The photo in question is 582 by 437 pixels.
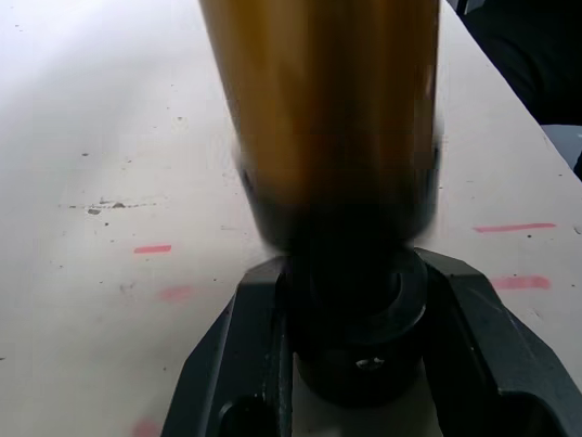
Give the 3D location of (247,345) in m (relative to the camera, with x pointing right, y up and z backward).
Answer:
(-0.006, -0.019, -0.064)

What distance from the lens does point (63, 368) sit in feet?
0.323

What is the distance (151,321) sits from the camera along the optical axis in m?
0.105

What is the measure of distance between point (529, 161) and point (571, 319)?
0.060m

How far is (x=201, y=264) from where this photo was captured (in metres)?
0.117

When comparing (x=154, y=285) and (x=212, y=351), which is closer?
(x=212, y=351)

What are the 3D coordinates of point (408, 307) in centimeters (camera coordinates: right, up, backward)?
(2.1, -1.6, -7.5)

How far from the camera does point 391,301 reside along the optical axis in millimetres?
76

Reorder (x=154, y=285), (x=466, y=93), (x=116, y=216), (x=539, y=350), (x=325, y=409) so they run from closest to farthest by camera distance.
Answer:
(x=539, y=350) < (x=325, y=409) < (x=154, y=285) < (x=116, y=216) < (x=466, y=93)

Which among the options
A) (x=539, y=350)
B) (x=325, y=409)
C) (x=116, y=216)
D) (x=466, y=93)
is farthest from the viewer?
(x=466, y=93)

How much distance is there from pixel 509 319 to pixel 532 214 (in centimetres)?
6.6

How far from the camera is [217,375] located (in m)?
0.061

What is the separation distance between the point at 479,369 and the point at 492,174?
0.089 meters

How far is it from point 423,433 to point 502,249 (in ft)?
0.176

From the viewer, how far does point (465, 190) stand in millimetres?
128

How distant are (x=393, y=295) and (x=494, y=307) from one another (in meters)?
0.017

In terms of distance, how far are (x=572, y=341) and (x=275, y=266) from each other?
6.6 cm

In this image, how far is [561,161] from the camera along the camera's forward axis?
0.432 ft

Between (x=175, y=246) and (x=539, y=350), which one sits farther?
(x=175, y=246)

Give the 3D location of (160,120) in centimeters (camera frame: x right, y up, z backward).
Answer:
(-5.3, 4.0, -17.8)

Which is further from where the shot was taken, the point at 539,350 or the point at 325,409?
the point at 325,409

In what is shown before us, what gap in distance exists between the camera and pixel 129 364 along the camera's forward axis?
97 mm

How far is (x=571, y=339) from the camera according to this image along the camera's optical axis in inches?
3.49
